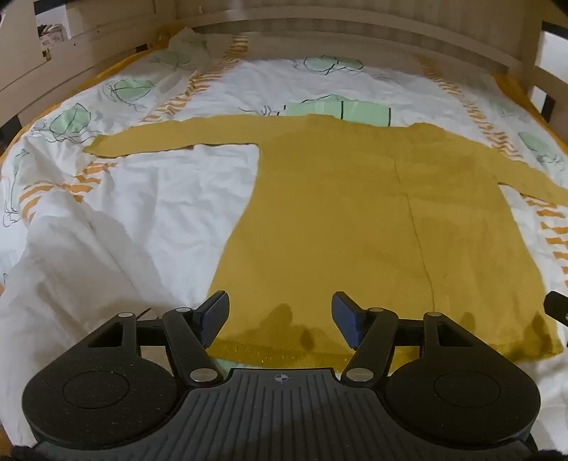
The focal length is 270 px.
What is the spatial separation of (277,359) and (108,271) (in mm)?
187

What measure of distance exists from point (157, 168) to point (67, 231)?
207mm

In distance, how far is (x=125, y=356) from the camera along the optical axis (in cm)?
6.2

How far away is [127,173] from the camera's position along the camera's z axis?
1.266 ft

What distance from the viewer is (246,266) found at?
0.832 ft

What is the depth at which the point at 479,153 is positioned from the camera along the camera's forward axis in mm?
392

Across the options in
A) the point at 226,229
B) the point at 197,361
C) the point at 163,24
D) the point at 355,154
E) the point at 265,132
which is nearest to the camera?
the point at 197,361

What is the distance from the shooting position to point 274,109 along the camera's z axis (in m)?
0.537

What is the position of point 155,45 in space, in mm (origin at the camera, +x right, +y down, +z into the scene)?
(-601, -925, 915)

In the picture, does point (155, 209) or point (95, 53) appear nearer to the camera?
point (155, 209)

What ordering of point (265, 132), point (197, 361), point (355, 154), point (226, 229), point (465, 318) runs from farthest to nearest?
1. point (265, 132)
2. point (355, 154)
3. point (226, 229)
4. point (465, 318)
5. point (197, 361)

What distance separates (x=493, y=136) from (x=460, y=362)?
2.229ft

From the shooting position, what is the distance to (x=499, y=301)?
0.198 m

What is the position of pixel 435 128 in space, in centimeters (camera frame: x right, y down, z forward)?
(31.8, -22.6, 44.5)

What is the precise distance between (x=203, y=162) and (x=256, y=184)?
0.113 m

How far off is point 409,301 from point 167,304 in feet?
0.744

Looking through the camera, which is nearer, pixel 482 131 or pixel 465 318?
pixel 465 318

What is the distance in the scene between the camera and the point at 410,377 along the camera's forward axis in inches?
2.21

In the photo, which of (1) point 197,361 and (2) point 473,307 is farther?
(2) point 473,307

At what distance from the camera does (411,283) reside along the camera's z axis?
0.228 meters

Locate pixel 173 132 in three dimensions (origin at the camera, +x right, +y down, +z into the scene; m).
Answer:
(-0.210, -0.206, 0.458)

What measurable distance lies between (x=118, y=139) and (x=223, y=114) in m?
0.241

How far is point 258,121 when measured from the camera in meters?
0.474
